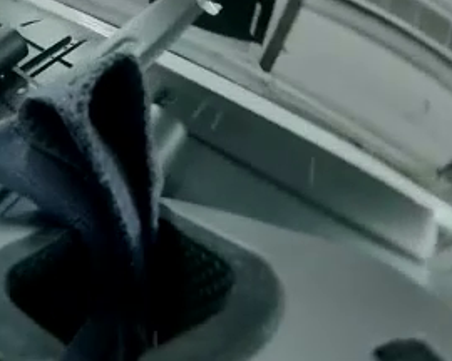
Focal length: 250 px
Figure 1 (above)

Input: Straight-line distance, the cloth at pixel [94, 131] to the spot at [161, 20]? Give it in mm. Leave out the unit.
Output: 264
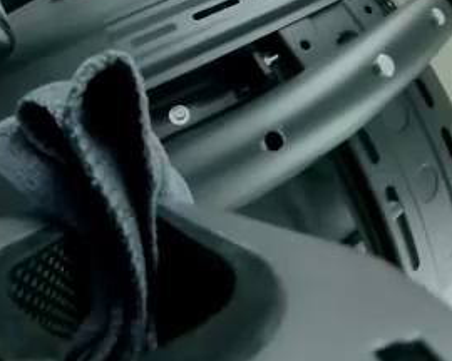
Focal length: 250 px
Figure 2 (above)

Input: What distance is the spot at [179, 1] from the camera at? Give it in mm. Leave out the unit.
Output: 167
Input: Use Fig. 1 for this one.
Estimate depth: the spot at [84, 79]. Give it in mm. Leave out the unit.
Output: 59
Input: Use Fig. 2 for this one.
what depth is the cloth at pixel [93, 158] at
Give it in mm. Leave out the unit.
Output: 65
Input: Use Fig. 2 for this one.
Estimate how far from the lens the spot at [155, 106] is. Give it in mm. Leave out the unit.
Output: 209
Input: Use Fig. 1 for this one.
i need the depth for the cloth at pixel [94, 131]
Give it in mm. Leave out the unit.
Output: 65
